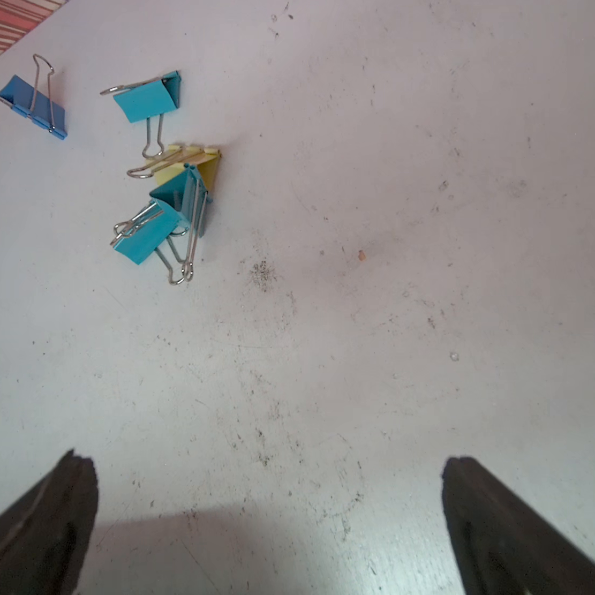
Prompt: How far must you still advance to be level with the blue binder clip located at <23, 97>?
Response: Approximately 0.294 meters.

Prompt: How much more must the gripper move forward for its fingers to be level with the teal binder clip located at <170, 217>?
Response: I'd say 0.192 meters.

Prompt: In the picture from the camera on the wrist, what's the up/down difference between the blue binder clip located at <23, 97> and the gripper's direction line?
Response: Approximately 0.077 meters up.

Prompt: How far apart sideways are the gripper tips and the teal binder clip located at <170, 217>, and in what direction?
Response: 0.081 meters to the left.

Prompt: hmm, the blue binder clip located at <23, 97>... left of my hand or right?
Response: The answer is left.

